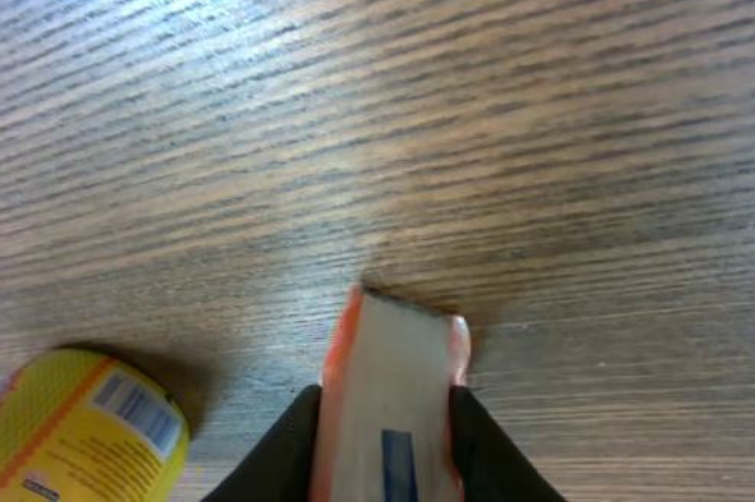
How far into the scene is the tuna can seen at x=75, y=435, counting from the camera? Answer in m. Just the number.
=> 0.119
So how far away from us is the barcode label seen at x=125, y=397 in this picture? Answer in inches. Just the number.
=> 5.2
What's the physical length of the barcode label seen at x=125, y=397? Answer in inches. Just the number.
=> 1.0
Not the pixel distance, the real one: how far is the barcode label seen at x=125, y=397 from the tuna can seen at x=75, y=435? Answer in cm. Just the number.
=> 1.5
